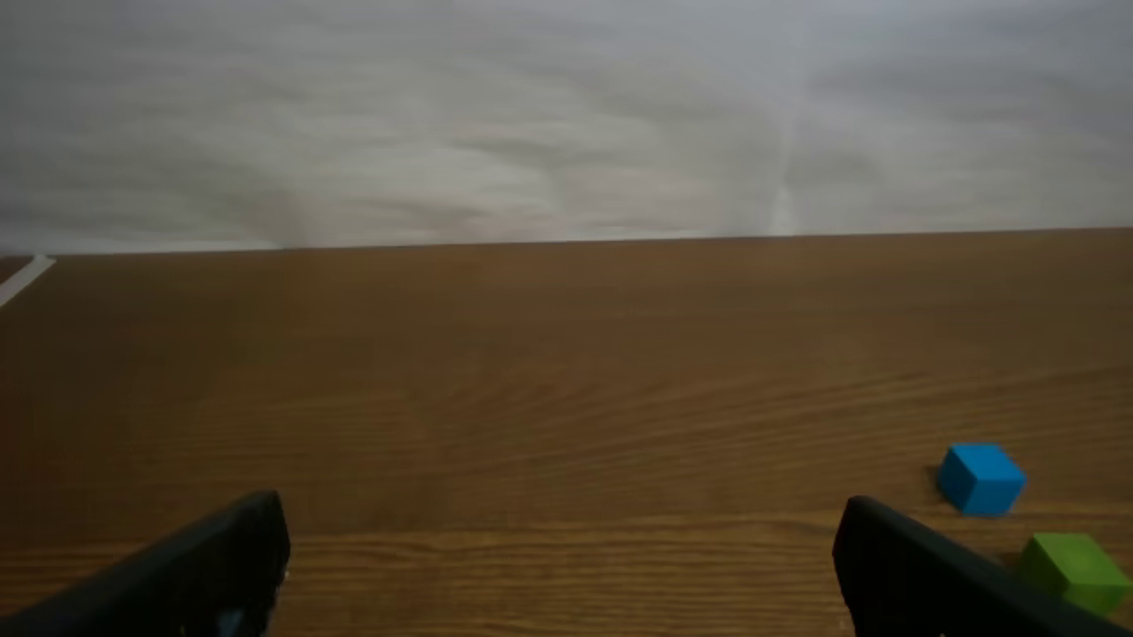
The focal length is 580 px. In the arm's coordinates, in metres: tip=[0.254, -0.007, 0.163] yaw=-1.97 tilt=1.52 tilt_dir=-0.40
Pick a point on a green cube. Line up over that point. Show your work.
Green cube: pixel (1068, 567)
Going straight down, the gripper lands: below the image
Error right in the image ~ 0.219 m
Error up in the image ~ 0.112 m
Image right, in the arm's axes = (cos(yaw), sin(yaw)) = (cos(-1.97), sin(-1.97)) = (-0.389, -0.921)
Image up, in the arm's axes = (-sin(yaw), cos(yaw)) = (0.921, -0.389)
Move = error right * image right + error up * image up = 0.219 * (-0.389, -0.921) + 0.112 * (0.921, -0.389) = (0.018, -0.245) m
Goal = tip + move = (0.254, -0.007) + (0.018, -0.245) = (0.272, -0.252) m
Length of the move = sqrt(0.018**2 + (-0.245)**2) = 0.246 m
Lined up before moving (within 0.02 m)? 0.246 >= 0.02, so no
